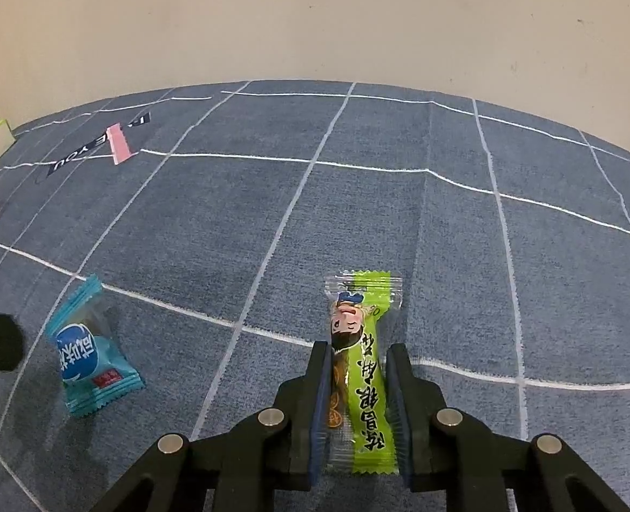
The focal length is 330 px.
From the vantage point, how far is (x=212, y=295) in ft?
0.51

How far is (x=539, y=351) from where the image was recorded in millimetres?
118

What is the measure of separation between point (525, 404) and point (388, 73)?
322 mm

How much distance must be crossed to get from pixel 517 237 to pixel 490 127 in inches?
5.49

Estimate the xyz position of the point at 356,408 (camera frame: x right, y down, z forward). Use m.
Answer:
(0.013, 0.051, 0.103)

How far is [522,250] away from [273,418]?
0.15 meters

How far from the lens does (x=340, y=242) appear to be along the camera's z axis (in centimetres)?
17.0

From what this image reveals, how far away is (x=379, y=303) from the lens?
12.5cm

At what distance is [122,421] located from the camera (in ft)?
0.37

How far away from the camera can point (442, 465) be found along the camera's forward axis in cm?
6.2

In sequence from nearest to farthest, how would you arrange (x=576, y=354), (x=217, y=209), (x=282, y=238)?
(x=576, y=354) < (x=282, y=238) < (x=217, y=209)

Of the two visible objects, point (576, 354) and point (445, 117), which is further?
point (445, 117)

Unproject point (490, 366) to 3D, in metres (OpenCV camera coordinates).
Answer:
(0.072, 0.046, 0.118)

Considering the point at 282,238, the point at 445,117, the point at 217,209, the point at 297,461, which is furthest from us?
the point at 445,117

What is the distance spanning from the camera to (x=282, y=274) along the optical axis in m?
0.16

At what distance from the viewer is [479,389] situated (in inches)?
4.41

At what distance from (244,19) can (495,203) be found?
1.075ft

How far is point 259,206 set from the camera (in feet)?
0.64

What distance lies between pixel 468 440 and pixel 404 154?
197 mm

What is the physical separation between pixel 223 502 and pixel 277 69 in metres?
0.39

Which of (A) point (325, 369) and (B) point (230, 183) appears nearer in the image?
(A) point (325, 369)

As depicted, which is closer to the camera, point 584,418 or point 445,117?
point 584,418

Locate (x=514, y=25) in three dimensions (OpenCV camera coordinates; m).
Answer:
(0.181, -0.228, 0.220)
